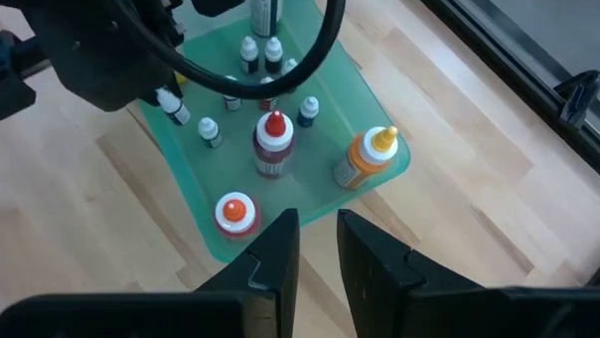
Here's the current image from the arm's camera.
Find the difference in distance from the camera, the spot at pixel (355, 124) versus the spot at pixel (115, 58).
Answer:
19.7 centimetres.
So is the spot at pixel (190, 181) further from the camera than 10 centimetres, would you say? True or false?
Answer:
True.
whether the spot at pixel (465, 229) is farther from the viewer than the spot at pixel (390, 134)
True or false?
Answer:
True.
closer one? the spot at pixel (394, 273) / the spot at pixel (50, 109)
Answer:
The spot at pixel (394, 273).
I'm wondering how far the spot at pixel (465, 229) is from the spot at pixel (190, 181).
Answer:
28.5 centimetres.
Not the pixel distance, the real one: how far is the spot at pixel (394, 273) from the spot at pixel (50, 109)?
Answer:
38.2 centimetres.
I want to know how far the spot at pixel (390, 134) is from the spot at pixel (115, 58).
Answer:
17.6 centimetres.
